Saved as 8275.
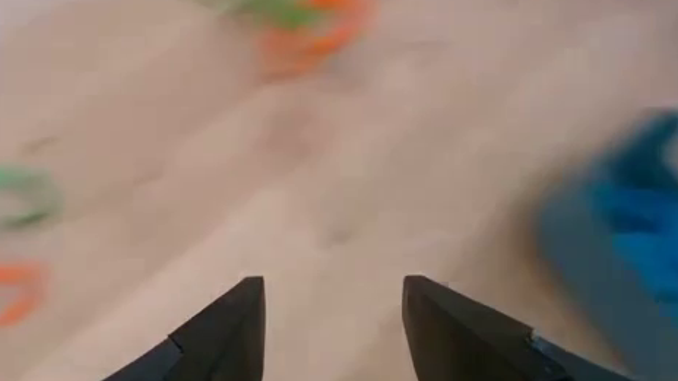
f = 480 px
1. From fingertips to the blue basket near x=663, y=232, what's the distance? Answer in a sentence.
From the fingertips, the distance to the blue basket near x=663, y=232 comes to 24.0 cm.
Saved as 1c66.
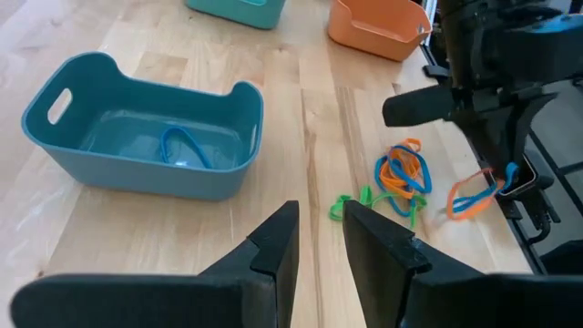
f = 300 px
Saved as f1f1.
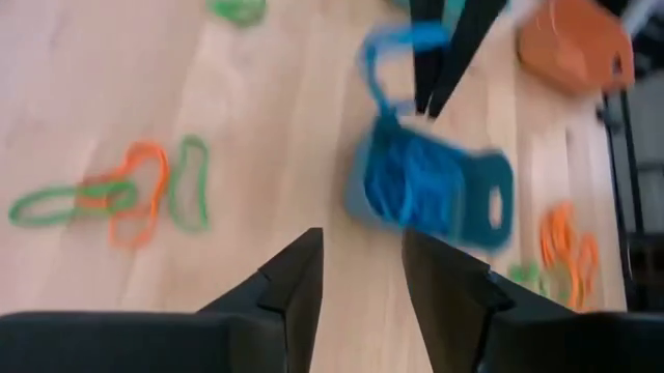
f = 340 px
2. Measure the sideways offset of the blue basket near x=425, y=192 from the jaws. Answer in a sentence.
I need to move sideways to line up with the blue basket near x=425, y=192, and the move is 7.2 cm to the right.
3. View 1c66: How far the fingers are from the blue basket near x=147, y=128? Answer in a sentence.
Measured at the fingertips, my distance to the blue basket near x=147, y=128 is 22.8 cm.
